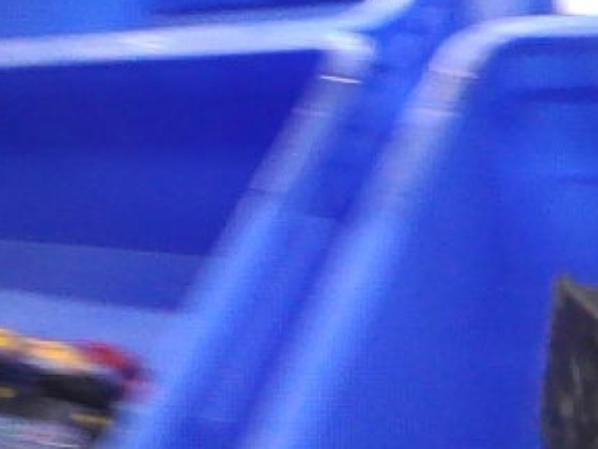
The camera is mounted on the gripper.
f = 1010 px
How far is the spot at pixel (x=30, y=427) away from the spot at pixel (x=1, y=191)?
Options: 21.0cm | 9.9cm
21.0cm
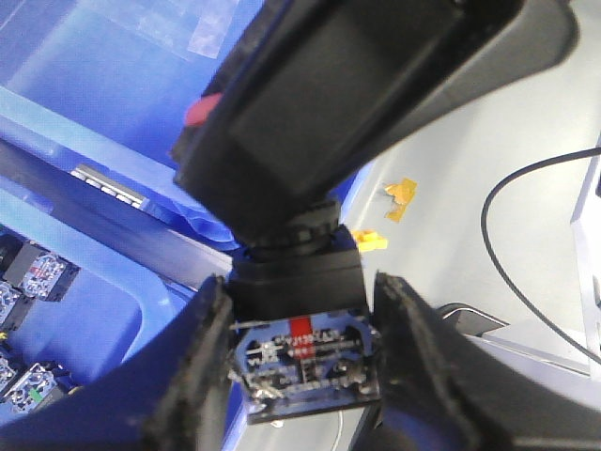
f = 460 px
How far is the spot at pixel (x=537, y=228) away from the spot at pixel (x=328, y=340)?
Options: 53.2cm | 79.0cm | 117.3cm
117.3cm
